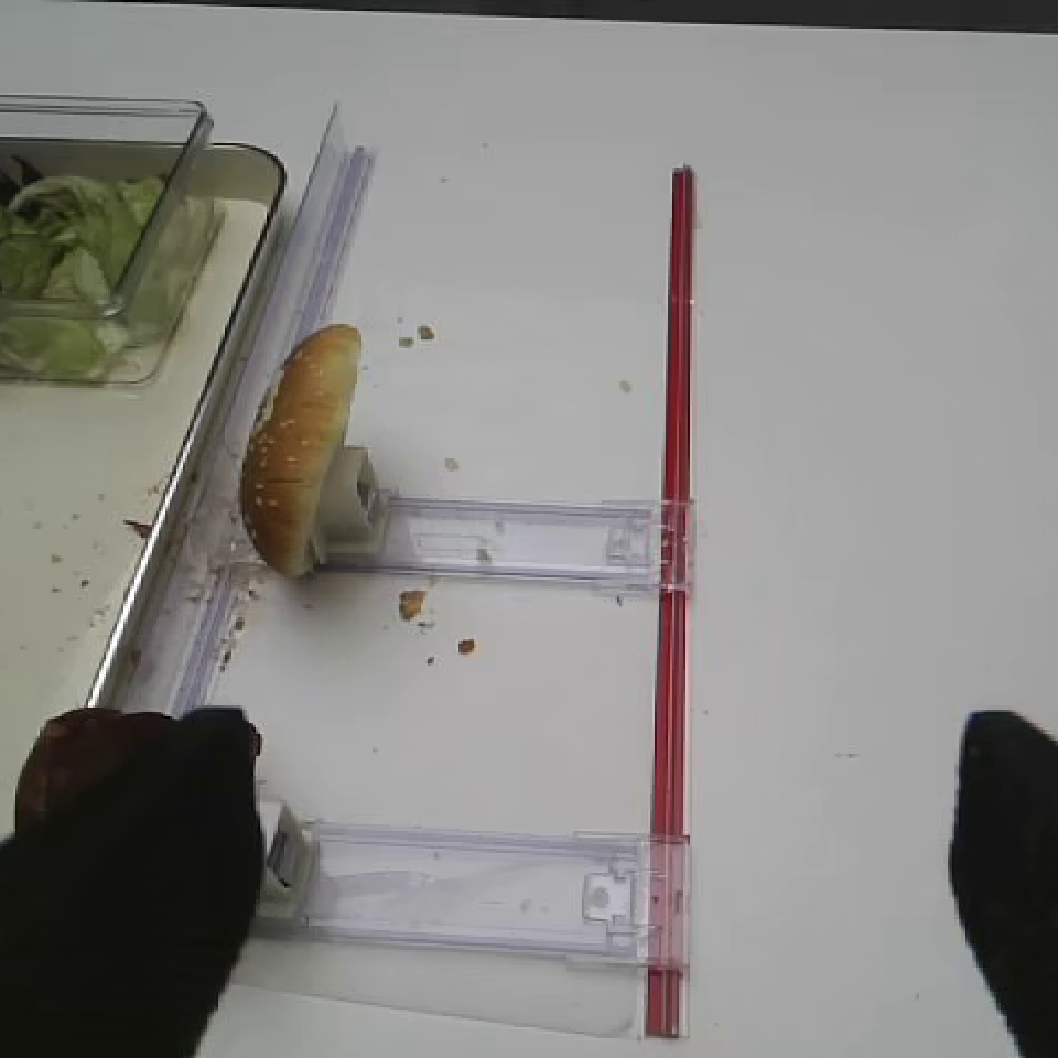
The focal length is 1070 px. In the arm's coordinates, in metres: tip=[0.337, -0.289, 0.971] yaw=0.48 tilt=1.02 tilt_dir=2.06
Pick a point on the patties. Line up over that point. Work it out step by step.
Patties: at (69, 759)
Spot straight below the gripper: below the image
Error right in the image ≈ -0.146 m
Error up in the image ≈ 0.073 m
Image right, in the arm's axes = (cos(yaw), sin(yaw)) = (cos(0.48), sin(0.48)) = (0.887, 0.462)
Image up, in the arm's axes = (-sin(yaw), cos(yaw)) = (-0.462, 0.887)
Move = error right × image right + error up × image up = -0.146 × (0.887, 0.462) + 0.073 × (-0.462, 0.887) = (-0.163, -0.003) m
Target = tip + move = (0.337, -0.289) + (-0.163, -0.003) = (0.174, -0.292) m
Distance to move = √((-0.163)² + (-0.003)²) = 0.163 m
Already lined up (within 0.02 m)? 0.163 ≥ 0.02, so no
